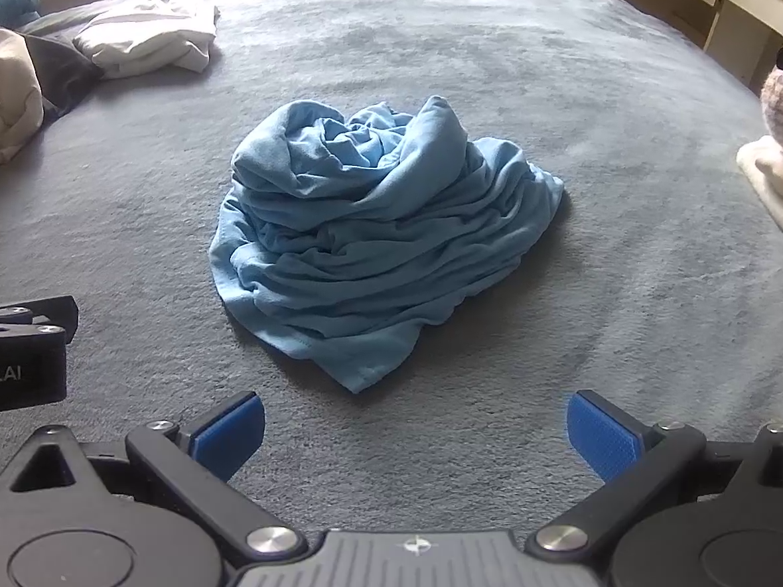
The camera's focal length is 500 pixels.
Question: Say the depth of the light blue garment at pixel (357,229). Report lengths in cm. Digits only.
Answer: 30.8

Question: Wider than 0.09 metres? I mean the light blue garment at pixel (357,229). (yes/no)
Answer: yes

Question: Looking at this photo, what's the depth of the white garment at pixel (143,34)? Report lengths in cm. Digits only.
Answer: 51.2

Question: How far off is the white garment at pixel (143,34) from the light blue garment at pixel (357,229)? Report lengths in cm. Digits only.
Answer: 47.1

